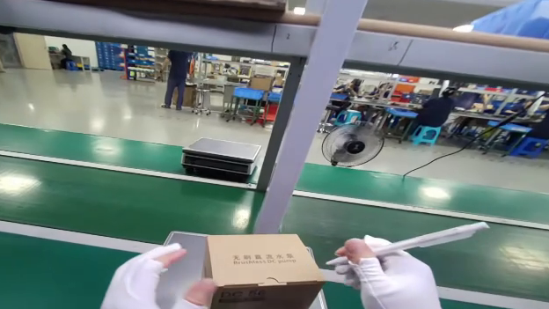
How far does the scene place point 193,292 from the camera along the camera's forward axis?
0.207 metres

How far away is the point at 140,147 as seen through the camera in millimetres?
6650

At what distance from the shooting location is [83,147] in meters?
5.267

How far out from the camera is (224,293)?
9.92 inches

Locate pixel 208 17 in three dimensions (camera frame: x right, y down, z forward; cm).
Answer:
(-8.7, -22.4, 38.3)

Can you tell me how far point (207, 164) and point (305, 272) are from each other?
0.738 meters

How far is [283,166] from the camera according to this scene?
429 millimetres

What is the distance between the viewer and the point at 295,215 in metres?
0.864

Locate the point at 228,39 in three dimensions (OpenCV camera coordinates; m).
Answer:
(-0.065, -0.195, 0.396)

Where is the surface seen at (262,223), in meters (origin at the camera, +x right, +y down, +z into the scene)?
(-0.023, 0.165, 0.477)

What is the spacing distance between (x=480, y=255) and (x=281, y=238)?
2.461 feet

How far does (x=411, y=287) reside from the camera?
9.26 inches

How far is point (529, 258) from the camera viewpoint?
2.768 ft

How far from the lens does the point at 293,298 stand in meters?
0.282
